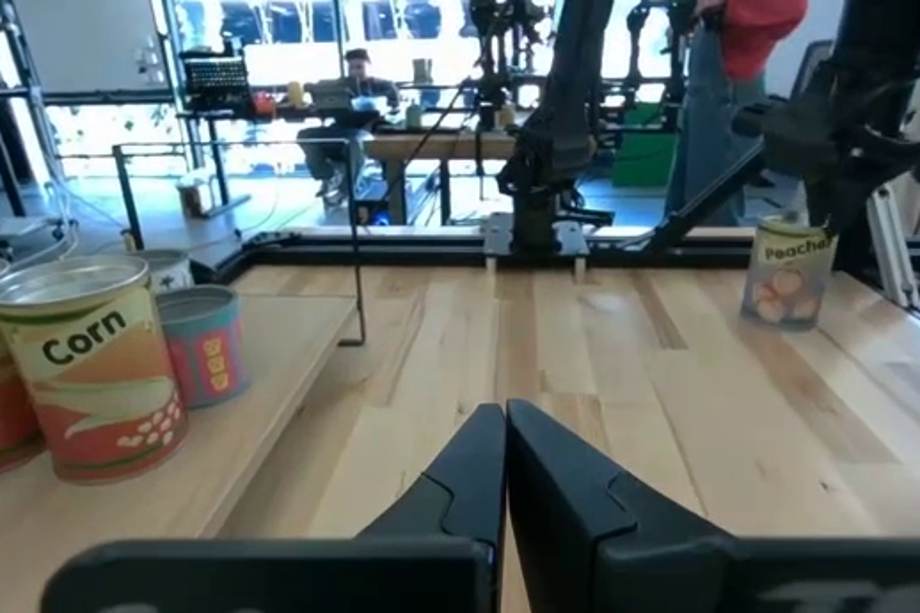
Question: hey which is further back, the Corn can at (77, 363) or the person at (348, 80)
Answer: the person

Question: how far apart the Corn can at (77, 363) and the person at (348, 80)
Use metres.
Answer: 3.437 m

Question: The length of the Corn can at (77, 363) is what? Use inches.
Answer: 4.4 in

